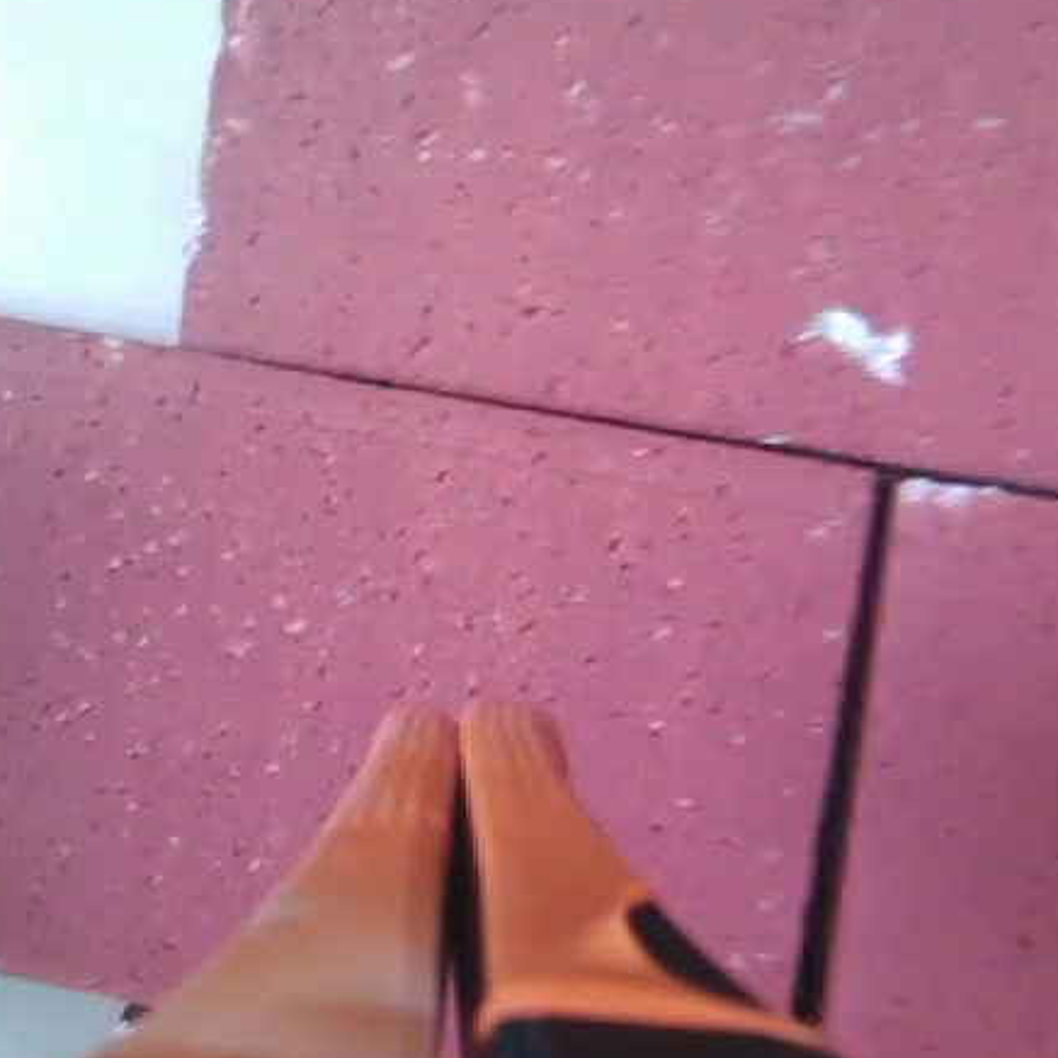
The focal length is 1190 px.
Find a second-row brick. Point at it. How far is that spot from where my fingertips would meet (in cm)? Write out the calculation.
Where the fingertips would meet: at (463, 793), depth ≈ 12.0 cm
Second-row brick: at (302, 600), depth ≈ 21.0 cm
Ahead = object depth - fingertip depth = 21.0 - 12.0 = 9.0 cm
Right of the fingertips ≈ -2.9 cm
Down from the fingertips ≈ -1.0 cm
Distance = sqrt(ahead^2 + right^2 + down^2) = sqrt(9.0^2 + (-2.9)^2 + (-1.0)^2) = 9.5 cm
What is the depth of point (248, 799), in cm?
21.2
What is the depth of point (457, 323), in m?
0.21
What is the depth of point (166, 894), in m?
0.21
